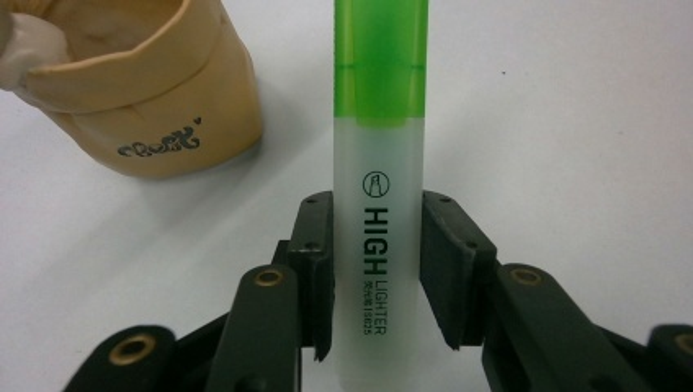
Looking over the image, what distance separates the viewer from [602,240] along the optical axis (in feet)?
0.486

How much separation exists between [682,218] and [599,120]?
53 millimetres

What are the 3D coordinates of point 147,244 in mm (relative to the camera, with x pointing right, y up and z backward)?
(-94, -23, -167)

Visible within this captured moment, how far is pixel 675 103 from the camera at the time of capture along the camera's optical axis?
0.164m

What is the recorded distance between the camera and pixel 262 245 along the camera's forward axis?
161mm

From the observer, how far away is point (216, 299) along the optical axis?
0.155 metres

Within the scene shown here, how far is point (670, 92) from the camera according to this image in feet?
0.545

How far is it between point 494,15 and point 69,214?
0.800 feet

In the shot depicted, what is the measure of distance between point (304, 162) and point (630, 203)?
0.478 feet

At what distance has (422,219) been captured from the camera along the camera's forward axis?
92 mm

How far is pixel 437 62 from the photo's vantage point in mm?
185

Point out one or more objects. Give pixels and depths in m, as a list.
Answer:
- highlighter [380, 164]: 0.083 m
- cup [144, 90]: 0.115 m

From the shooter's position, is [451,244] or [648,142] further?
[648,142]

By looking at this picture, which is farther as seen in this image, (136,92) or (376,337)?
(136,92)

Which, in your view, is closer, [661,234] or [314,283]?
[314,283]

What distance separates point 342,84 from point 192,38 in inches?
2.42

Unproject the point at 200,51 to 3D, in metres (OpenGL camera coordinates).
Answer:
(-0.048, 0.048, -0.116)

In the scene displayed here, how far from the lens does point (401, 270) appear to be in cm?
8.9
